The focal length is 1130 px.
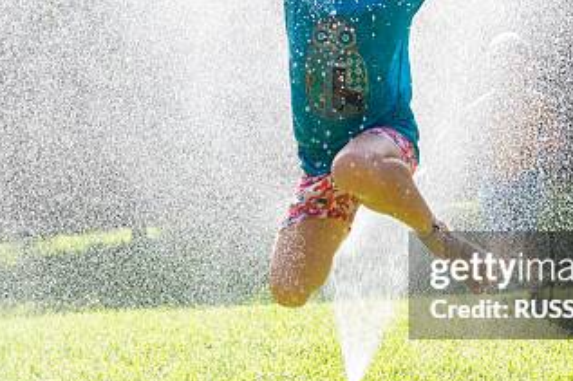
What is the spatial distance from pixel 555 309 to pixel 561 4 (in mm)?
7226

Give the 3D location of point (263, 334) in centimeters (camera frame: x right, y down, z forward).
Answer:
(-16, 99, 780)

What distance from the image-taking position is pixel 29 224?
1605 cm

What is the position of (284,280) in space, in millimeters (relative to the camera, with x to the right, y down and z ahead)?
(-7, 346, 4343)

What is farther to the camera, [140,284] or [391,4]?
[140,284]

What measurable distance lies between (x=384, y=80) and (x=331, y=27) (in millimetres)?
289

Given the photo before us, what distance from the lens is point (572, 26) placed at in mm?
14033

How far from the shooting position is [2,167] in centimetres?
1635

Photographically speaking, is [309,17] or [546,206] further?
[546,206]

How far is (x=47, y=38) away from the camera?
45.6 feet

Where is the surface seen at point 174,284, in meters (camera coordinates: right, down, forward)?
(-1.12, 0.94, 11.35)

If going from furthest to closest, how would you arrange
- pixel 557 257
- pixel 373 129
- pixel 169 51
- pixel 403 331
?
pixel 169 51 → pixel 557 257 → pixel 403 331 → pixel 373 129

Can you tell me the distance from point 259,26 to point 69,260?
142 inches

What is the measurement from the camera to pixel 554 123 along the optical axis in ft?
29.9

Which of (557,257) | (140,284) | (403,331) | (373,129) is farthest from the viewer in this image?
(140,284)

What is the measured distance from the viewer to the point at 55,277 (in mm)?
12558

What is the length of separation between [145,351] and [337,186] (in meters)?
3.83

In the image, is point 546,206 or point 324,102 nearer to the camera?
point 324,102

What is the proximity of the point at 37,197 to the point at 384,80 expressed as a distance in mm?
12428

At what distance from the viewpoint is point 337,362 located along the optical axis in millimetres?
6781

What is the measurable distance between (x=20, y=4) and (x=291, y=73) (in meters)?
10.4

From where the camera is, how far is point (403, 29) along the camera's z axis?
4360 millimetres

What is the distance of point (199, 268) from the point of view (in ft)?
39.7
